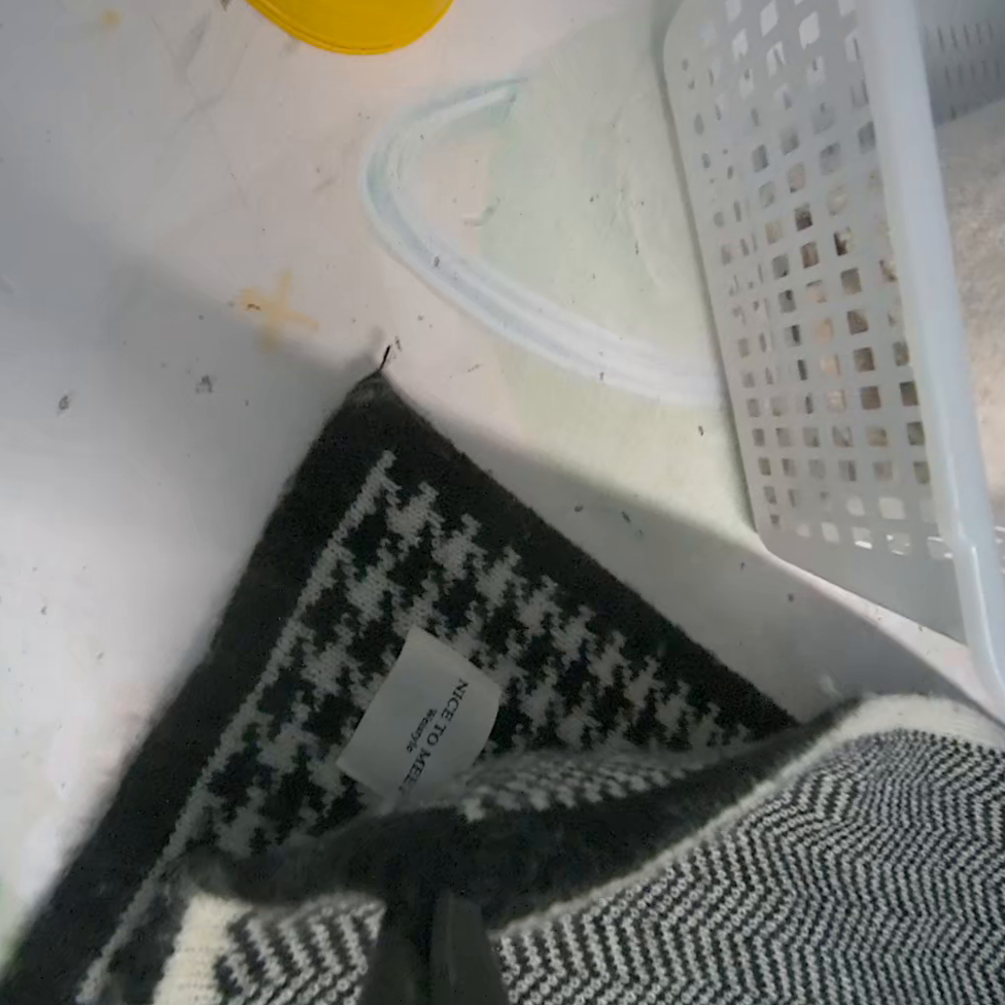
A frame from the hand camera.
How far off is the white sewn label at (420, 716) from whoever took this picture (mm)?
Roughly 228 mm from the viewpoint.
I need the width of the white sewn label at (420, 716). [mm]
About 42 mm across.
